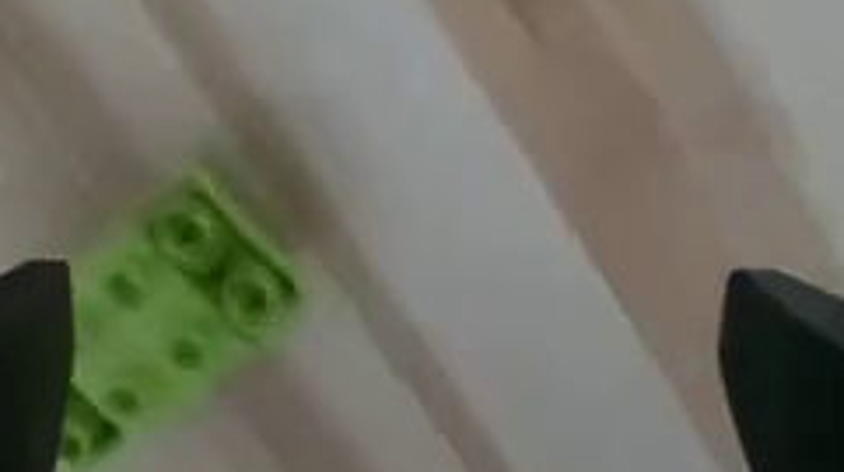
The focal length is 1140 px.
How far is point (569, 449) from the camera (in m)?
0.229
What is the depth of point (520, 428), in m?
0.229
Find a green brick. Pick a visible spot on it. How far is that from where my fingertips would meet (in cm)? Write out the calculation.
Where the fingertips would meet: at (405, 317), depth: about 10.9 cm
Green brick: at (173, 312), depth: about 20.8 cm
Ahead = object depth - fingertip depth = 20.8 - 10.9 = 9.9 cm
Right of the fingertips: about -3.3 cm
Down from the fingertips: about 1.6 cm
Straight-line distance = sqrt(ahead^2 + right^2 + down^2) = sqrt(9.9^2 + (-3.3)^2 + 1.6^2) = 10.6 cm
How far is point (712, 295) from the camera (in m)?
0.214
